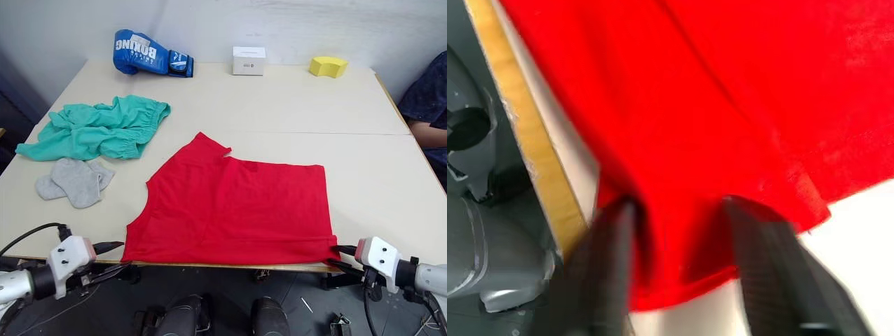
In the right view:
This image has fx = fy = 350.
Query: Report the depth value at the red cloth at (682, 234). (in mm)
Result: 95 mm
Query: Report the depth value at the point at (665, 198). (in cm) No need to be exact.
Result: 10 cm
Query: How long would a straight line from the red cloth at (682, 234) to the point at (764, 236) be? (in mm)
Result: 27 mm
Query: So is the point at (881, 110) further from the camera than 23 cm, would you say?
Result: no
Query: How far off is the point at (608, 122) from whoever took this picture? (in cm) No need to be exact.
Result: 10 cm
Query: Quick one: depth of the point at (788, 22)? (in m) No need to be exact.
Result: 0.14 m
